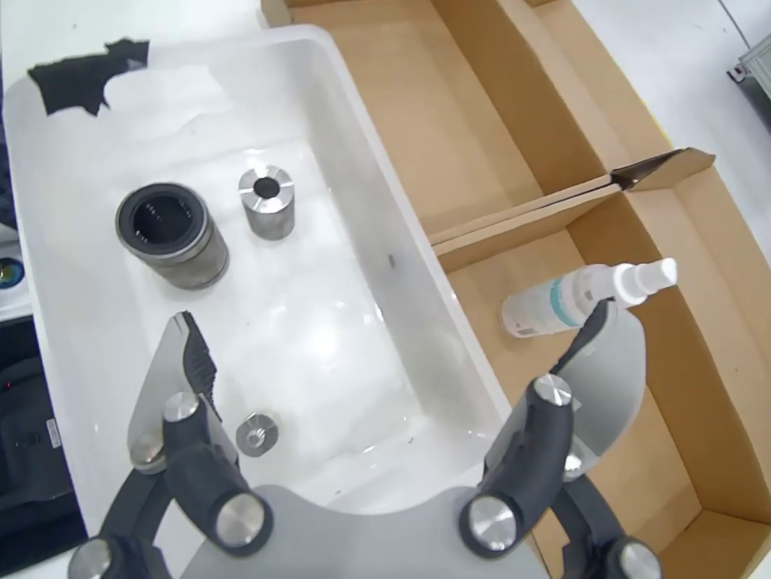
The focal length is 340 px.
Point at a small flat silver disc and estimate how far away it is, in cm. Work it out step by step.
Location: (257, 435)
Edges: (243, 422), (270, 449)
Span in the image = √((270 - 243)² + (449 - 422)²) = 38 px
Actual span ≈ 2.3 cm
Depth = focal length · actual span / span in the image = 340 · 2.3 / 38 = 20.6 cm
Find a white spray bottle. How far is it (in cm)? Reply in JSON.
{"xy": [575, 298], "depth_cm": 21.5}
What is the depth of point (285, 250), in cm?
27.8
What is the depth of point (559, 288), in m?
0.231
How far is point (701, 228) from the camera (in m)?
0.388
